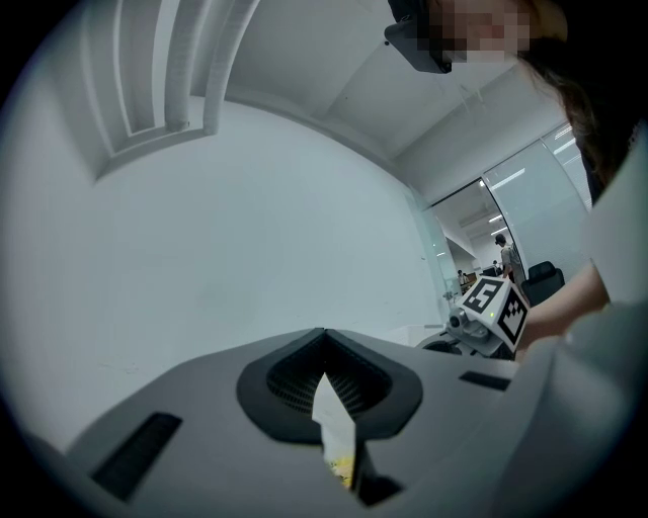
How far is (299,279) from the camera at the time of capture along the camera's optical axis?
61.7 cm

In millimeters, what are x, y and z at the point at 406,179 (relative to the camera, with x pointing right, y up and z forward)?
(1594, 1514, 2599)

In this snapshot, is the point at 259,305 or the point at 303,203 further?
the point at 303,203

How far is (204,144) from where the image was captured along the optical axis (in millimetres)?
550

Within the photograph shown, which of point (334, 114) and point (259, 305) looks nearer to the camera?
point (259, 305)

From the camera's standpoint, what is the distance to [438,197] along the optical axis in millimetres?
2255

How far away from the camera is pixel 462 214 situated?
3373 millimetres

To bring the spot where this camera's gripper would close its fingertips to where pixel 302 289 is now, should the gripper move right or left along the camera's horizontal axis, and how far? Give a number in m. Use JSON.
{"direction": "left", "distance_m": 0.100}

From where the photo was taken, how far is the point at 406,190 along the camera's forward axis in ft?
5.907

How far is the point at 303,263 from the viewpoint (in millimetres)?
652

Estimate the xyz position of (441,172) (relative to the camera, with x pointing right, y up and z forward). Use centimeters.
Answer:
(205.2, 148.4, 209.5)

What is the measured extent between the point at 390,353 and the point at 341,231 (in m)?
0.804

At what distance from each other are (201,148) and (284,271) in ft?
2.466

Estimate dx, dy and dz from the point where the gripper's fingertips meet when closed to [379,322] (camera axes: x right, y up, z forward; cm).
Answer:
(28.8, -30.5, 66.2)

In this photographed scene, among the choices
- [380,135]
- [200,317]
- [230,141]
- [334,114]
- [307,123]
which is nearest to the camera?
[200,317]

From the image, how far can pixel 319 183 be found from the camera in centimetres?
88.5

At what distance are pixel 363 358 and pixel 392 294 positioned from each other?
951 mm

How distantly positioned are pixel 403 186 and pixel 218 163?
2.040 meters

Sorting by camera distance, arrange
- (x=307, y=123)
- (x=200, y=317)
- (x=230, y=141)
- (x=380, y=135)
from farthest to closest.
(x=380, y=135) → (x=307, y=123) → (x=230, y=141) → (x=200, y=317)

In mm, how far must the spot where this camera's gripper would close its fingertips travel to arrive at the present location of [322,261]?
600

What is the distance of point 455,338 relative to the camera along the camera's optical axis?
165 mm

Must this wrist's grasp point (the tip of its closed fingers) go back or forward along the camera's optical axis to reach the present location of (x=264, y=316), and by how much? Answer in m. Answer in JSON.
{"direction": "forward", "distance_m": 0.392}

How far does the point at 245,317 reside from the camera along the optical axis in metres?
0.468

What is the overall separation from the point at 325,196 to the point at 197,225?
26.25 inches

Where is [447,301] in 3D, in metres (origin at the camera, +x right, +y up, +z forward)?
(1.248, -0.464, 1.288)

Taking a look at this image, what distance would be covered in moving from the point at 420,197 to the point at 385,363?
7.904ft

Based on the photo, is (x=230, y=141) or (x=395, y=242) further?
(x=395, y=242)
